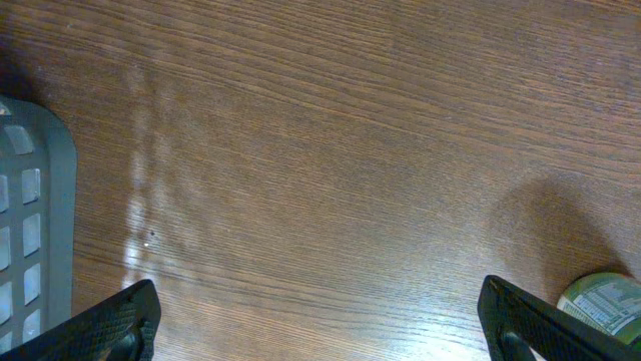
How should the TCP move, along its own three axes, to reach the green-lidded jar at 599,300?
196 millimeters right, 102 millimeters down and 96 millimeters forward.
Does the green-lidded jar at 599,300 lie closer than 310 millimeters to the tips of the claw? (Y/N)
Y.
